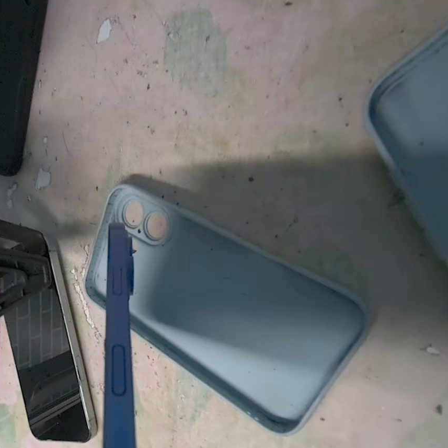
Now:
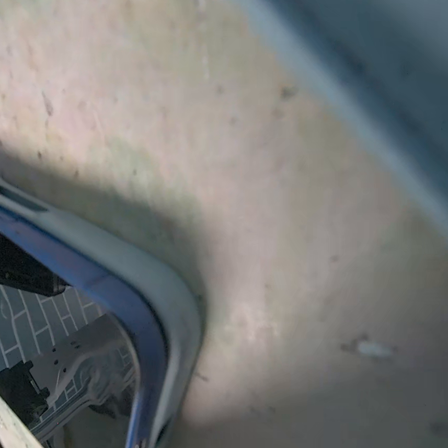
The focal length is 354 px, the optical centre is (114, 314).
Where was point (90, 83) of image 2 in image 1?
[328, 220]
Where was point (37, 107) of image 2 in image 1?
[287, 217]
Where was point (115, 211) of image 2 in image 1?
[317, 273]
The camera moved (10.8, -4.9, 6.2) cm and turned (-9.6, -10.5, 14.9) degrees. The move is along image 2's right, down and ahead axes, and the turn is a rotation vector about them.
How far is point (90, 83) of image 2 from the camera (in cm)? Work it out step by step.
Match in image 1: (328, 220)
Lens distortion: small, but non-square pixels can throw off triangulation
Estimated depth ≈ 6.6 cm
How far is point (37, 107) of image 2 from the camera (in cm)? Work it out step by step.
Match in image 1: (287, 217)
Lens distortion: small, but non-square pixels can throw off triangulation
Estimated depth ≈ 7.7 cm
